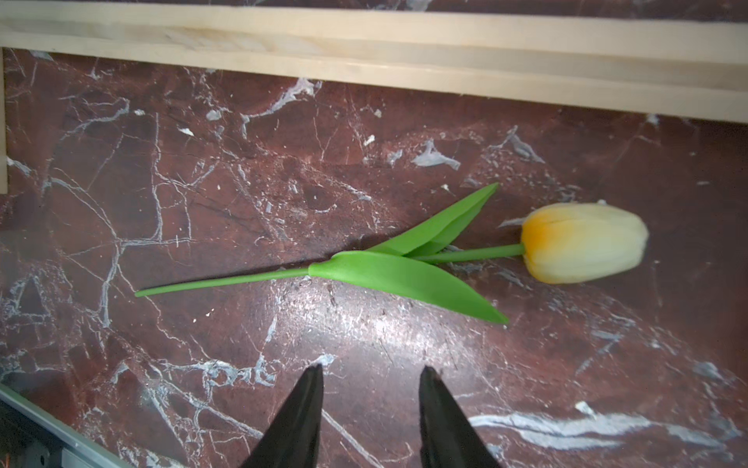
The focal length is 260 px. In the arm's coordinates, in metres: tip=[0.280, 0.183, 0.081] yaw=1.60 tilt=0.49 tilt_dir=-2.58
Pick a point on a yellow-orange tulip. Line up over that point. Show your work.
Yellow-orange tulip: pixel (384, 272)
Going straight down, the gripper lands at: (398, 312)
Error right in the image ≈ -0.006 m
Error up in the image ≈ 0.026 m
Image right, in the arm's axes = (cos(yaw), sin(yaw)) = (cos(1.60), sin(1.60)) = (-0.029, 1.000)
Image up, in the arm's axes = (-sin(yaw), cos(yaw)) = (-1.000, -0.029)
Move = error right · image right + error up · image up = -0.006 · (-0.029, 1.000) + 0.026 · (-1.000, -0.029) = (-0.026, -0.007) m
Target = tip + move = (0.280, 0.183) + (-0.026, -0.007) = (0.254, 0.176) m
Distance to move = √((-0.026)² + (-0.007)²) = 0.027 m
Lined up before the move (within 0.02 m)? 0.027 ≥ 0.02, so no
